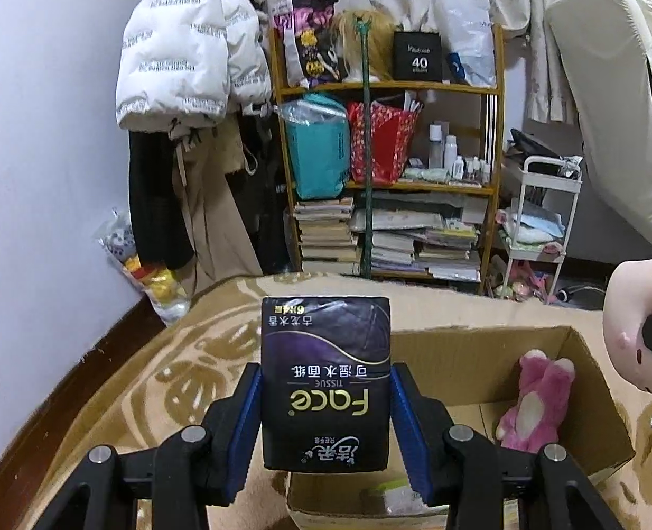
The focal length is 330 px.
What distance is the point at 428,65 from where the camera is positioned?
799mm

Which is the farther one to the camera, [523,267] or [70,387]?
[523,267]

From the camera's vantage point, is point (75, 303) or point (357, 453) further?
point (75, 303)

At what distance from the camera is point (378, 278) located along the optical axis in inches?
45.33

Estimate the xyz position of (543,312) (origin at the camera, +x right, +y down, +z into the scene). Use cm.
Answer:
(34.0, 6.8, 42.3)

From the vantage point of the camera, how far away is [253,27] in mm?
728

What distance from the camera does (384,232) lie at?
1.10 meters

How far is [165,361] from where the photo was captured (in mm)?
405

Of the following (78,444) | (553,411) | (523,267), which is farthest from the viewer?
(523,267)

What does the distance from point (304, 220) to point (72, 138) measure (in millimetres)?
861

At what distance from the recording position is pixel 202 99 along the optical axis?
65.5 centimetres

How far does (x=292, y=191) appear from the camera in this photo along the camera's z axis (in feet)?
3.45

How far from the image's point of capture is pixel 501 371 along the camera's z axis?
26.4 cm

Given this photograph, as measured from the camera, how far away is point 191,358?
0.40m

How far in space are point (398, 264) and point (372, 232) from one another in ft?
0.48

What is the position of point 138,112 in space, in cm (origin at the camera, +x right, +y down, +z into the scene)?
(-40.5, -33.9, 56.7)

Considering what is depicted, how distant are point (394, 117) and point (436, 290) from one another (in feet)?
1.99

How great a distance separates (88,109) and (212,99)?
21.95 inches

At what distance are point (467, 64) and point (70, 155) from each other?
125.7 cm

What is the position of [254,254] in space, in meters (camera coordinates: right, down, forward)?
(-0.246, -0.039, 1.115)

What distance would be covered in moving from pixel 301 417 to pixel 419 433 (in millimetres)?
42

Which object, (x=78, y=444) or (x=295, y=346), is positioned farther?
(x=78, y=444)

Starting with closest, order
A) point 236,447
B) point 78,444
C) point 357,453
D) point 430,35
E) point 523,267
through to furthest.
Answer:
1. point 236,447
2. point 357,453
3. point 78,444
4. point 430,35
5. point 523,267
